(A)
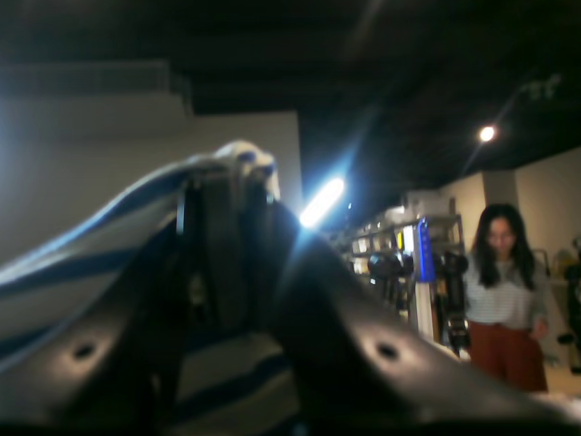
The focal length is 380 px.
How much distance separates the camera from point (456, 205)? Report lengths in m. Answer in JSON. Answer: {"result_m": 3.89}
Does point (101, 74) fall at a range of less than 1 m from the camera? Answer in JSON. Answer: {"result": false}
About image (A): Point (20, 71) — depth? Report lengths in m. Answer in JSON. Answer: {"result_m": 1.97}
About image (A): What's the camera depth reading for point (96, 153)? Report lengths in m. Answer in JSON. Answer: {"result_m": 2.25}
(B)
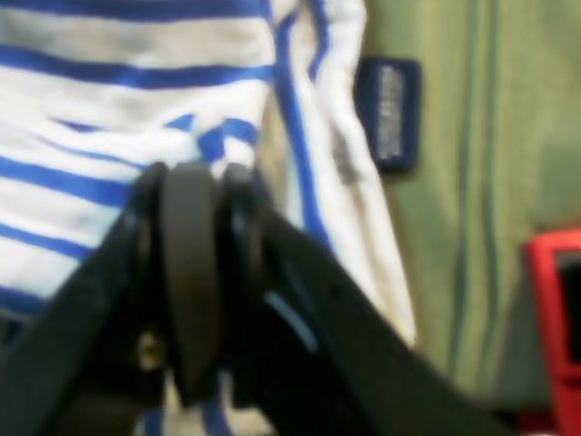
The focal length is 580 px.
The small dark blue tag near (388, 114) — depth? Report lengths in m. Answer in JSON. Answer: {"result_m": 0.17}
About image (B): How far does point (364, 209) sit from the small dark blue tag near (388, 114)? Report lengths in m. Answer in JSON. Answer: {"result_m": 0.03}
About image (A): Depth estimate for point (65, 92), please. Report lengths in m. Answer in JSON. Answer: {"result_m": 1.99}
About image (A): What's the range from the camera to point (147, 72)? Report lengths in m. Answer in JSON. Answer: {"result_m": 2.13}
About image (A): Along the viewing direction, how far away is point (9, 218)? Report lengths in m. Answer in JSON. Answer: {"result_m": 2.02}
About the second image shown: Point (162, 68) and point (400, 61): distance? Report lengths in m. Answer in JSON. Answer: {"result_m": 0.07}
